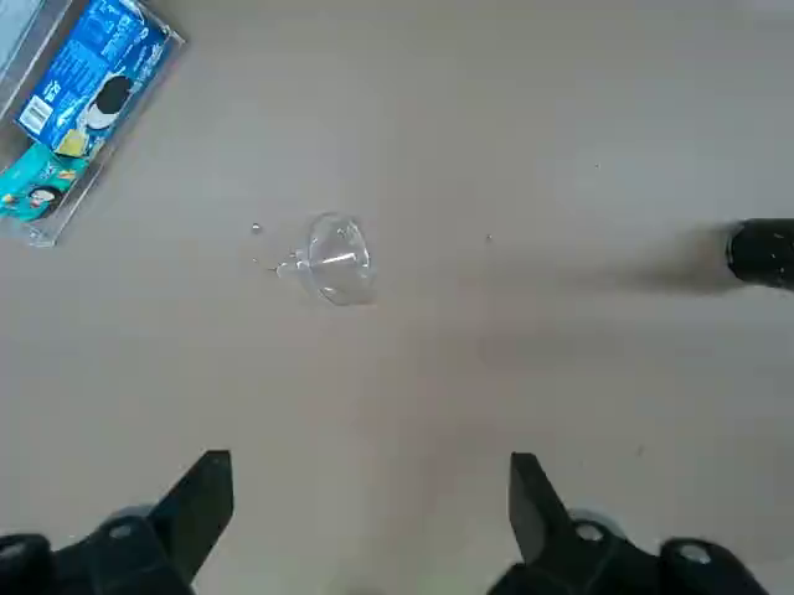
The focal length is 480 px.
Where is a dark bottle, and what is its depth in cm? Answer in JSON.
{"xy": [759, 251], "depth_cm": 57.2}
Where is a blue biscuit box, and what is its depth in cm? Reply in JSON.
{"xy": [112, 55], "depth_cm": 51.5}
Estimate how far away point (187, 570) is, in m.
0.111
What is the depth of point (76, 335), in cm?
63.5
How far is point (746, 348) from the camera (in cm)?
64.6
